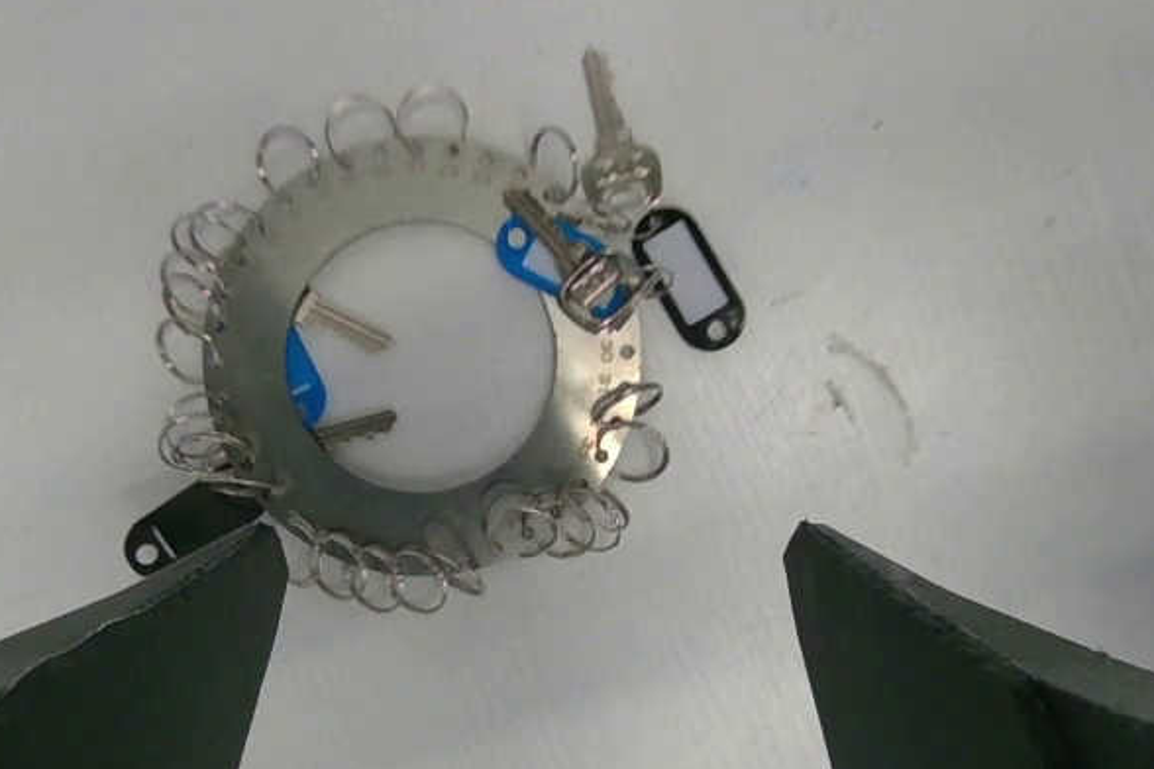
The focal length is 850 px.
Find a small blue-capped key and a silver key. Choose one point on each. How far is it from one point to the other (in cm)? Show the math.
Small blue-capped key: pixel (309, 397), depth ≈ 27.8 cm
Silver key: pixel (314, 314), depth ≈ 27.7 cm
Gap across the image ≈ 2.7 cm
Depth gap = 27.8 − 27.7 = 0.1 cm
Straight-line distance = √(gap across the image² + depth gap²) = √(2.7² + 0.1²) = 2.7 cm
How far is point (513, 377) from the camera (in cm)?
27.6
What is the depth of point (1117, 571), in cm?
26.7
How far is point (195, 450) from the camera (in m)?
0.281
